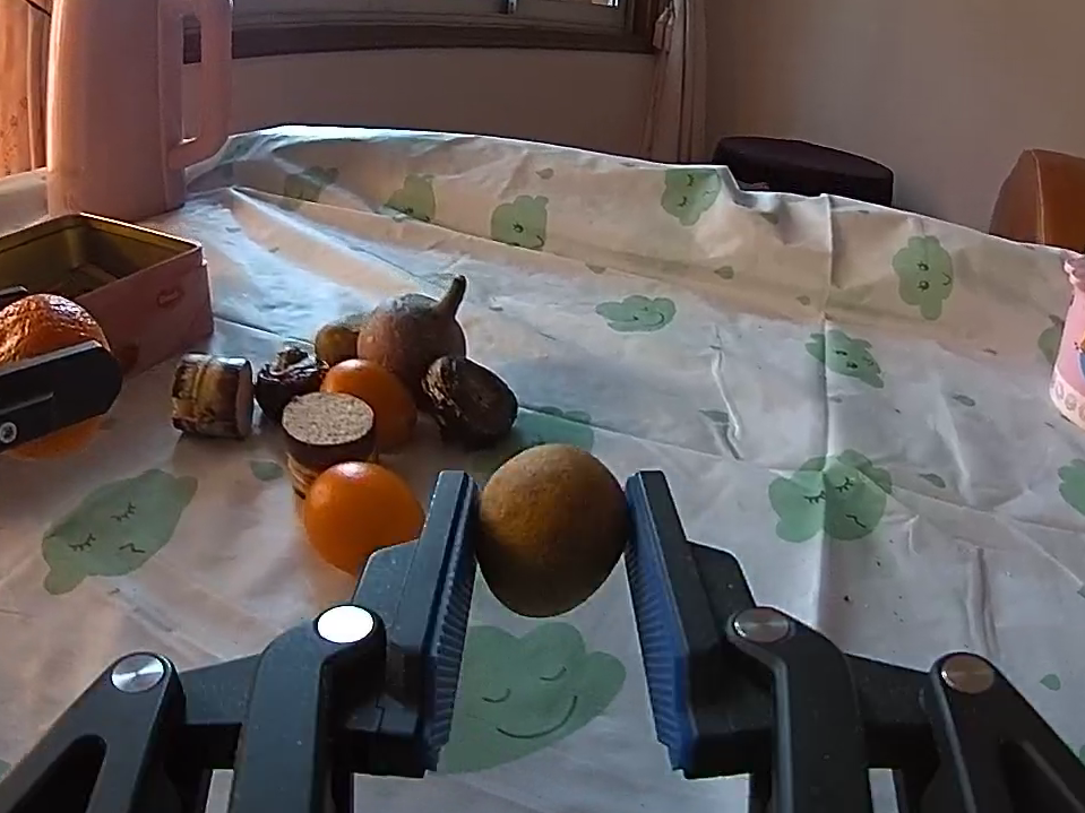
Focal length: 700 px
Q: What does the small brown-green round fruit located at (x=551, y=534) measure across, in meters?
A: Roughly 0.027 m
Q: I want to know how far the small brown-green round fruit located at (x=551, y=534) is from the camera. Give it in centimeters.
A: Roughly 10.2 cm
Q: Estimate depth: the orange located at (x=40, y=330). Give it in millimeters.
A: Roughly 143 mm
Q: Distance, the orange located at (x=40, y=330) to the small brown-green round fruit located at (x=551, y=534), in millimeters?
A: Roughly 139 mm
